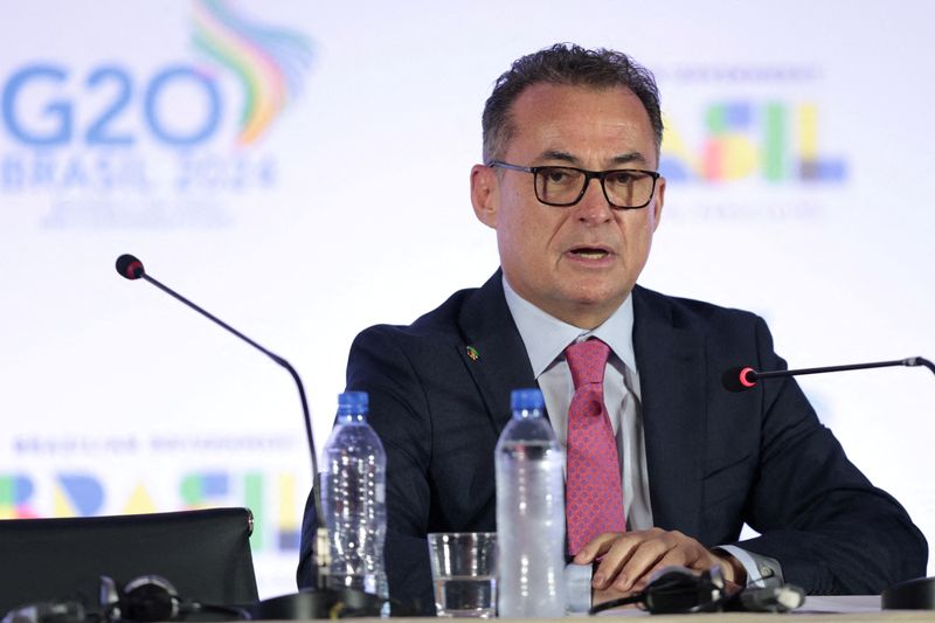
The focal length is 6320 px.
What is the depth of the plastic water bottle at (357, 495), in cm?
619.3
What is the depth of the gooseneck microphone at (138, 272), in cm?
606.9
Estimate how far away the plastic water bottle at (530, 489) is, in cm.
594.6
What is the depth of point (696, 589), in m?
5.840
